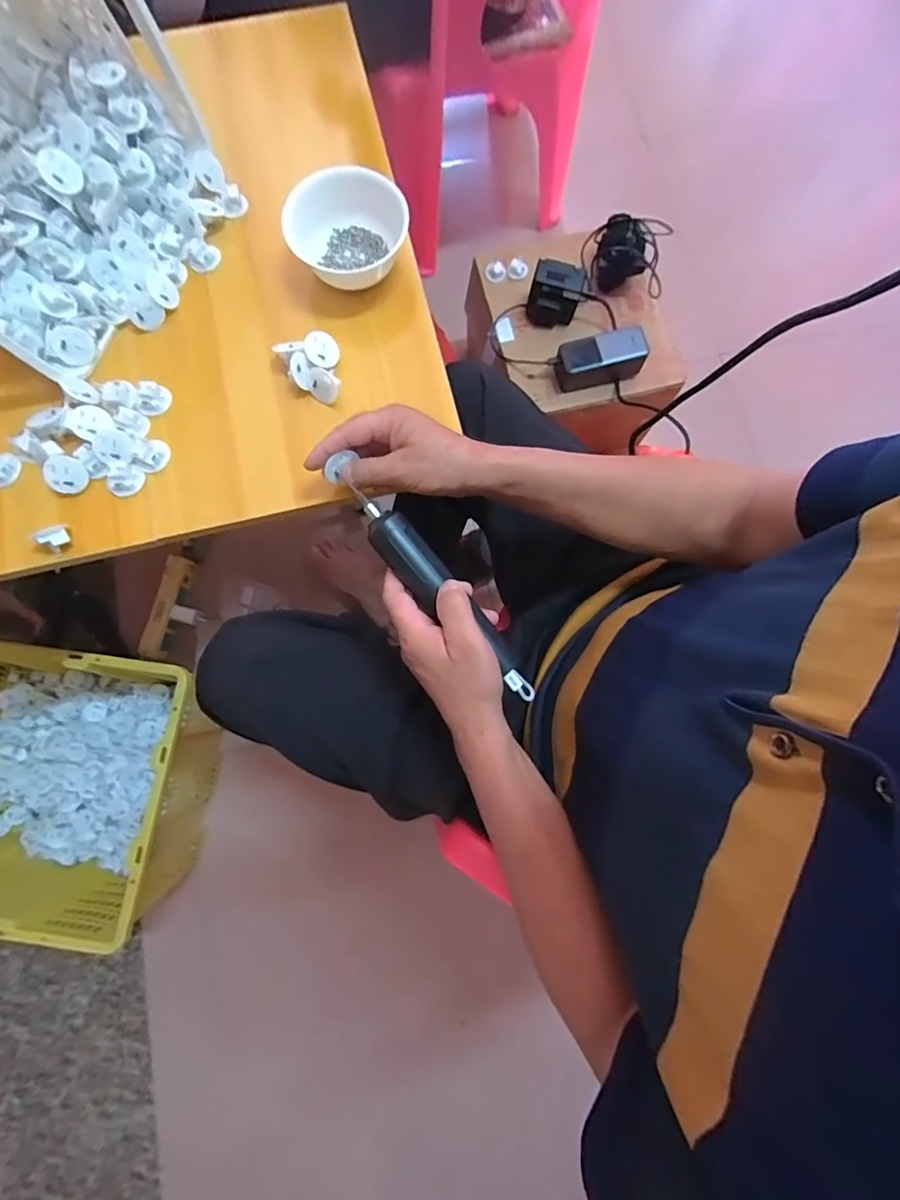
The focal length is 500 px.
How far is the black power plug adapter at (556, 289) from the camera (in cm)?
77.0
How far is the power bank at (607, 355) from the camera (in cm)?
76.6
